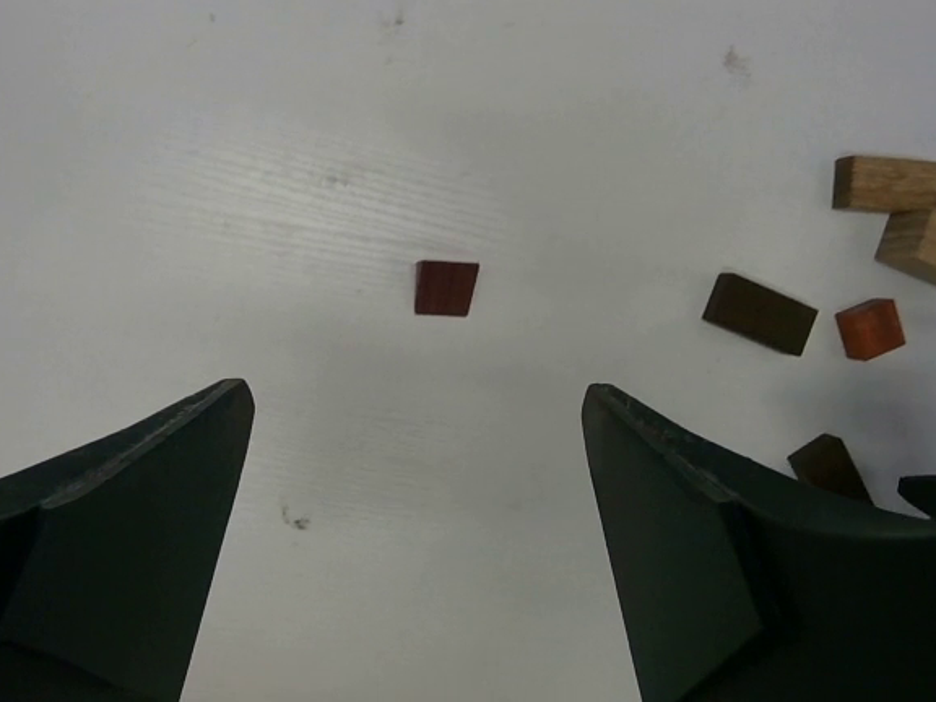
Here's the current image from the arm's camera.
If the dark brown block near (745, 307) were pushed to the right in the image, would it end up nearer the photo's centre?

no

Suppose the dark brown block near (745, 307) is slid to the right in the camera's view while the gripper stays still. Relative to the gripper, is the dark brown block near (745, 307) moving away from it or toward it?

away from it

